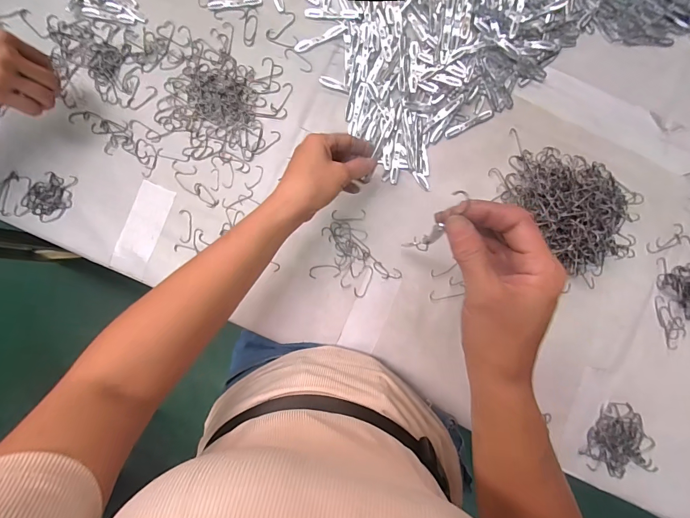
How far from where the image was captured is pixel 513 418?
223 mm

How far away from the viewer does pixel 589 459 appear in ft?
1.477

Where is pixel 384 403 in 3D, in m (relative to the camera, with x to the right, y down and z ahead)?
(0.038, 0.139, 0.338)

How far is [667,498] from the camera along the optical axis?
1.469 feet

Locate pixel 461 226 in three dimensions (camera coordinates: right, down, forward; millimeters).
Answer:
(71, -20, 217)

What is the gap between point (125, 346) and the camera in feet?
0.868

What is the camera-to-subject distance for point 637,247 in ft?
1.507

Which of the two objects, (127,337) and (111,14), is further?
(111,14)

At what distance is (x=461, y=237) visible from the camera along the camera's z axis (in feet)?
0.718

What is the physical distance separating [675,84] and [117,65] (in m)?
0.726

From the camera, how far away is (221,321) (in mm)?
313

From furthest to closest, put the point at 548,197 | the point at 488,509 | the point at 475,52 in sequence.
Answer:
1. the point at 475,52
2. the point at 548,197
3. the point at 488,509

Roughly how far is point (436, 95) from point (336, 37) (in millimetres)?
149

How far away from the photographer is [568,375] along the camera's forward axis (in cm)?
45.8

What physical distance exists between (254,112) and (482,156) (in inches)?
11.80

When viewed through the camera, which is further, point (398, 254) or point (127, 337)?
point (398, 254)

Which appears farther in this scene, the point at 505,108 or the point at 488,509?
the point at 505,108

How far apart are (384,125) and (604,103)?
29.0 centimetres

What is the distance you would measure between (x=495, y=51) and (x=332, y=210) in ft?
0.943

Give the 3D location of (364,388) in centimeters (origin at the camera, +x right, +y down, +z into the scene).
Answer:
(1.9, 12.6, 34.4)

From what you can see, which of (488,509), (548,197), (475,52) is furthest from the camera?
(475,52)

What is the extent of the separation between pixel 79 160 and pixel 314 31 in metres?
0.343

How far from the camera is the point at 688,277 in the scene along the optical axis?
17.67 inches
